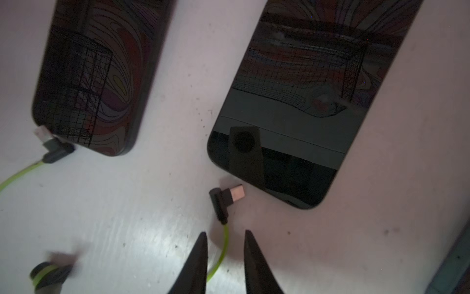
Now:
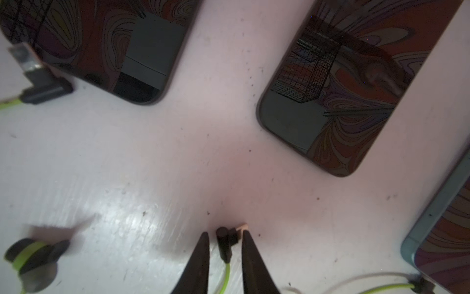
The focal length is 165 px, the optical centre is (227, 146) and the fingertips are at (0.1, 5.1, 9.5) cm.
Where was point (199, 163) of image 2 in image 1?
[164, 199]
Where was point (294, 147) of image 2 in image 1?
[251, 183]
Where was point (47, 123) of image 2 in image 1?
[59, 175]
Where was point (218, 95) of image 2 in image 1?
[175, 139]
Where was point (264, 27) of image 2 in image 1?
[209, 76]
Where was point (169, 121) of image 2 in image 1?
[138, 165]
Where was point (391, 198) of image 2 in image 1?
[391, 232]
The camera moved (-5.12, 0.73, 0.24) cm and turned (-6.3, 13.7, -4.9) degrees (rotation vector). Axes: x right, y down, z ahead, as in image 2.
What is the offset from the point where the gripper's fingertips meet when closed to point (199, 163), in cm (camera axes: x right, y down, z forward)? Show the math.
Match in image 1: (164, 199)
Lens distortion: small
Corrected for the turn = (164, 199) rotated by (6.3, -13.7, 4.9) degrees = (112, 177)
Parallax in x = 112 - 199 = -87 px
Pixels from centre = 112 - 227 = -115 px
Depth = (focal length * move right - pixels from centre * move ahead) / parallax = (165 * (-5.12) - (-115) * 0.24) / (-87) = (-844.8 - (-27.6)) / (-87) = -817.2 / (-87) = 9.4 cm
Right of the camera = (x - centre x) * depth / focal length = (199 - 227) * 9.4 / 165 = -1.6 cm
Down from the camera = (y - centre y) * depth / focal length = (163 - 146) * 9.4 / 165 = 1.0 cm
From the fingertips = (right, down, depth) - fingertips = (-1.6, 1.0, 9.4) - (0.1, 5.1, 9.5) = (-1.7, -4.1, -0.1) cm
Between the fingers? no
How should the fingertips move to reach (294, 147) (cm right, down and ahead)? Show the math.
Match in image 1: (251, 183)
Lens distortion: small
Corrected for the turn = (251, 183) rotated by (6.3, -13.7, 4.9) degrees = (209, 164)
Parallax in x = 209 - 294 = -85 px
Pixels from centre = 209 - 227 = -18 px
Depth = (focal length * move right - pixels from centre * move ahead) / parallax = (165 * (-5.12) - (-18) * 0.24) / (-85) = (-844.8 - (-4.32)) / (-85) = -840.48 / (-85) = 9.9 cm
Right of the camera = (x - centre x) * depth / focal length = (294 - 227) * 9.9 / 165 = 4.0 cm
Down from the camera = (y - centre y) * depth / focal length = (147 - 146) * 9.9 / 165 = 0.1 cm
From the fingertips = (right, down, depth) - fingertips = (4.0, 0.1, 9.9) - (0.1, 5.1, 9.5) = (3.9, -5.0, 0.4) cm
Between the fingers? no
